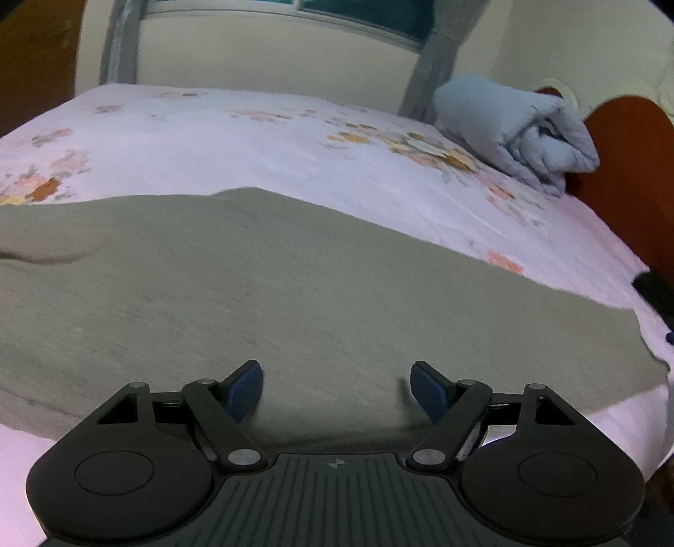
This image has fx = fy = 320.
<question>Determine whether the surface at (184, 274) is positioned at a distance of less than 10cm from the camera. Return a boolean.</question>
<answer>false</answer>
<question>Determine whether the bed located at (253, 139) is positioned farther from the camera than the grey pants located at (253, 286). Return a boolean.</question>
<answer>true</answer>
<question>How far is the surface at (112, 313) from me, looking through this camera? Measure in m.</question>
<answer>around 0.16m</answer>
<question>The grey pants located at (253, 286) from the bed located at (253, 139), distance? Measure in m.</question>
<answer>around 0.38m</answer>
